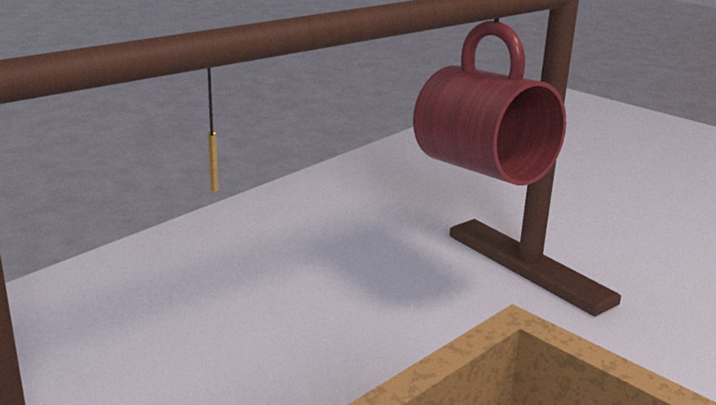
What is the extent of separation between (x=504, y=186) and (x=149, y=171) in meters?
1.665

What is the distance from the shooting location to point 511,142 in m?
0.637

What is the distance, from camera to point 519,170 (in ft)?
2.006

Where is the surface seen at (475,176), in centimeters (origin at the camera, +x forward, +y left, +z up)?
(89.0, -12.2, 2.7)

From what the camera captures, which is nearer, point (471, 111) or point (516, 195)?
point (471, 111)

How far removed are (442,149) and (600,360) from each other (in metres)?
0.314

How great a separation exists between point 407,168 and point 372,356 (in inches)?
13.36

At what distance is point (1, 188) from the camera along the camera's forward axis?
223.9 cm

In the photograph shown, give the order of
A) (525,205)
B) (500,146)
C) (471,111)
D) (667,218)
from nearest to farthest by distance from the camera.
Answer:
(471,111) < (500,146) < (525,205) < (667,218)

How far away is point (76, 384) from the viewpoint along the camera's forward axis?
561mm

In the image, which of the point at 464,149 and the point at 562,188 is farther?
the point at 562,188

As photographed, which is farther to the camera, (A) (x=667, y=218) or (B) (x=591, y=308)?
(A) (x=667, y=218)

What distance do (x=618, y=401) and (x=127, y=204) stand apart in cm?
199.0

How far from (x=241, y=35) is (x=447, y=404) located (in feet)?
0.778

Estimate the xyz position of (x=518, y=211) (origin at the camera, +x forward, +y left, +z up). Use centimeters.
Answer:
(81.8, -15.2, -0.8)

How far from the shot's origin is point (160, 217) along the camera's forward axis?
2119mm

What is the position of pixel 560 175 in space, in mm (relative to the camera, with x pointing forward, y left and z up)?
(901, -212, 29)

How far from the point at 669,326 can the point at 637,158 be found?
1.128 ft

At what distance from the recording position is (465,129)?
582 mm

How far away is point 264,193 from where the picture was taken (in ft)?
2.743

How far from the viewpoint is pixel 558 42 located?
624 millimetres

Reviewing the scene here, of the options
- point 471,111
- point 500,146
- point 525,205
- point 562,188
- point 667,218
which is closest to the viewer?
point 471,111

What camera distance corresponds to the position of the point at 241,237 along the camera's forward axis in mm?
753
